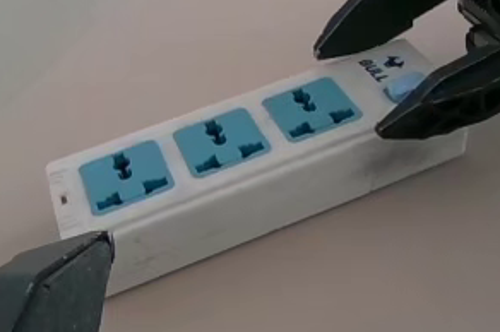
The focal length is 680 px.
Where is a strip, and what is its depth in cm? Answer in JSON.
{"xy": [252, 161], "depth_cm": 25.9}
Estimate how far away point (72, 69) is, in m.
0.386
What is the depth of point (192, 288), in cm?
26.3
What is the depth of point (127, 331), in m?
0.252
